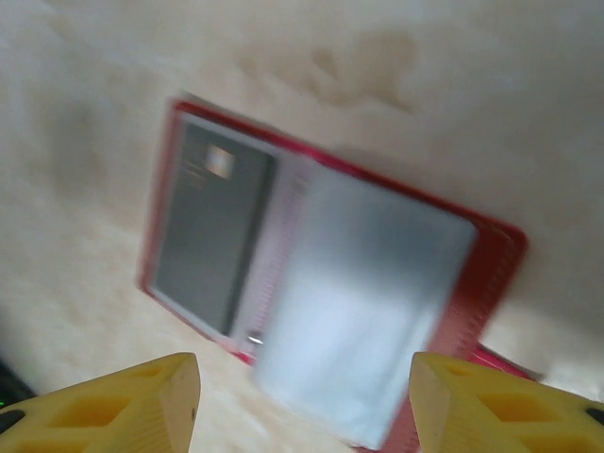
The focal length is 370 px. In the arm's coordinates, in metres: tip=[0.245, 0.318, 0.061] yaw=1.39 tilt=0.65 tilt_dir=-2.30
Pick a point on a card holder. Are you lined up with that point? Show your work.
Card holder: at (491, 274)
Spot straight below the gripper: (373, 316)
Gap right in the image ≈ 0.035 m
Gap up in the image ≈ 0.019 m
Image right, in the arm's axes = (cos(yaw), sin(yaw)) = (cos(1.39), sin(1.39)) = (0.180, 0.984)
Image up, in the arm's axes = (-sin(yaw), cos(yaw)) = (-0.984, 0.180)
Move = gap right · image right + gap up · image up = 0.035 · (0.180, 0.984) + 0.019 · (-0.984, 0.180) = (-0.012, 0.038) m
New position = tip + move = (0.245, 0.318) + (-0.012, 0.038) = (0.233, 0.356) m
Distance to move = √((-0.012)² + 0.038²) = 0.040 m
Lined up (within 0.02 m)? 0.040 ≥ 0.02, so no
